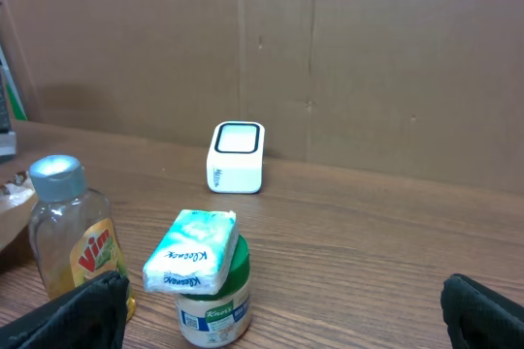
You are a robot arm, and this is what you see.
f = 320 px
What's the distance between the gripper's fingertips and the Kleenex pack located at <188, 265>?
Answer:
138 millimetres.
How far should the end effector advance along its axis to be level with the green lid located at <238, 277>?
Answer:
122 millimetres.
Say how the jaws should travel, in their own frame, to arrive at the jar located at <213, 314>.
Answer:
63 millimetres left, 135 millimetres down, 108 millimetres forward.
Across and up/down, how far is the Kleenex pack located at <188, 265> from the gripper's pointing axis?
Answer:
70 millimetres left, 73 millimetres down.
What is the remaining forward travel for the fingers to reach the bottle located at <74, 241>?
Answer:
120 millimetres.
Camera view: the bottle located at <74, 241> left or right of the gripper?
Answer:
Left.
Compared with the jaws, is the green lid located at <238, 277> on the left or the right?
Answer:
Left.
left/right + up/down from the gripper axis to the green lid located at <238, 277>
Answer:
44 millimetres left, 109 millimetres down.
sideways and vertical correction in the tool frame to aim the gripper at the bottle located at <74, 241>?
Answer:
166 millimetres left, 74 millimetres down.
